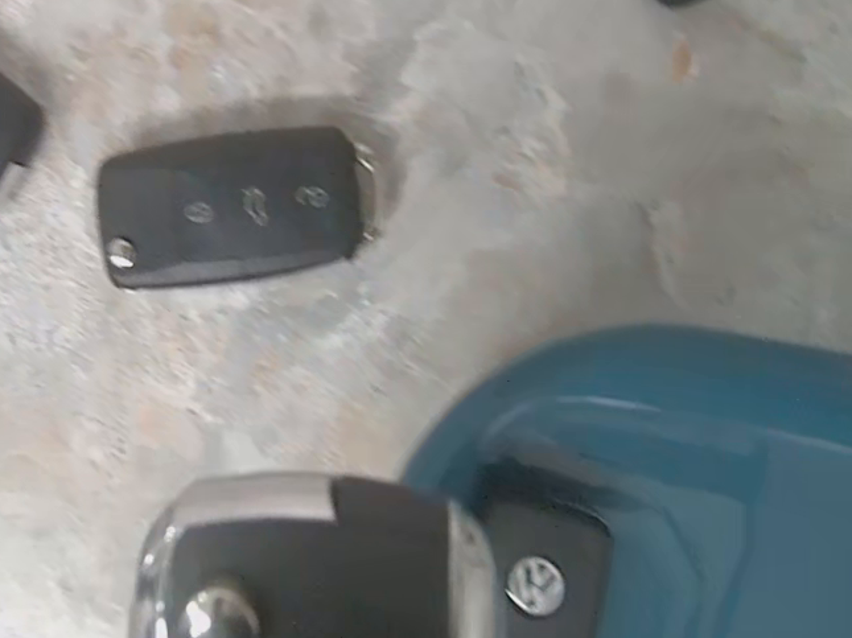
Looking at this picture, how long is the black key at (234,205)?
=> 6.6 cm
